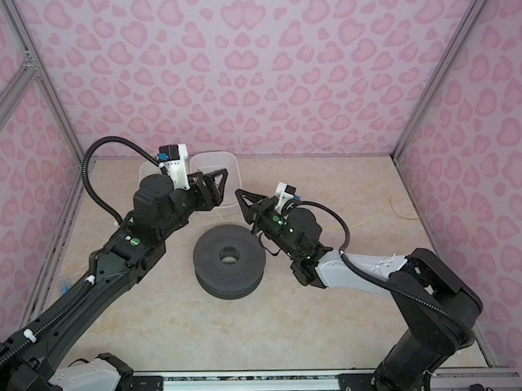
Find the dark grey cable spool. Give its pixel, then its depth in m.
(235, 275), 0.863 m
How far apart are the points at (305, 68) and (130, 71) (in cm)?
53.5
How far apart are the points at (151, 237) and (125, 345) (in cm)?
41.1
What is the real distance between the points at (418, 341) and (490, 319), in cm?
54.6
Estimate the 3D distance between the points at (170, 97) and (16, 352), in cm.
84.0
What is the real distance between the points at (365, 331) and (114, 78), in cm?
100.7
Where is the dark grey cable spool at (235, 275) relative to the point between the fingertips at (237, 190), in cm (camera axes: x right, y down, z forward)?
-0.5, 22.3, 4.5
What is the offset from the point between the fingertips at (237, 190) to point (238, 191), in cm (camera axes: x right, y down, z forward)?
0.2, 0.2, -0.6
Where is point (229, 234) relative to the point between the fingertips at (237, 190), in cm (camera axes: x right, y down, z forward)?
-1.7, 12.8, 12.6
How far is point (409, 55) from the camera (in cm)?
96.8
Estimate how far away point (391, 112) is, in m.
1.129
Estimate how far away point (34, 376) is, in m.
0.386
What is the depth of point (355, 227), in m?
0.789
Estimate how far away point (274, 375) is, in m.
0.783
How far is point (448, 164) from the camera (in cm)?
100.7
